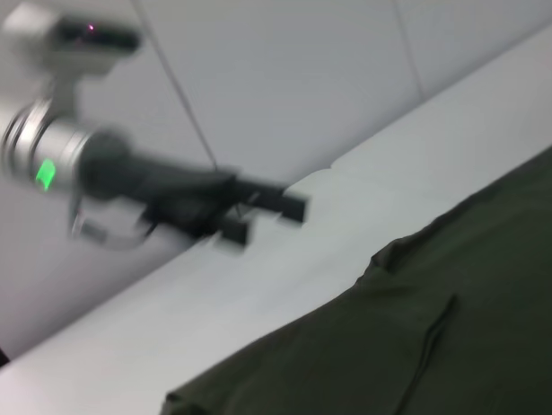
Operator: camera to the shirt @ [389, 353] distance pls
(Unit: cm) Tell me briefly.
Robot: That's 44 cm.
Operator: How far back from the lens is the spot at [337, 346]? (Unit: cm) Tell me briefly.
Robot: The spot at [337, 346] sits about 47 cm away.
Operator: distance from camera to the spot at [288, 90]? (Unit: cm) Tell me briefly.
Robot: The spot at [288, 90] sits about 84 cm away.
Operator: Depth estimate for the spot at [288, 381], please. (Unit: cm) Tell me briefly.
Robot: Approximately 46 cm.
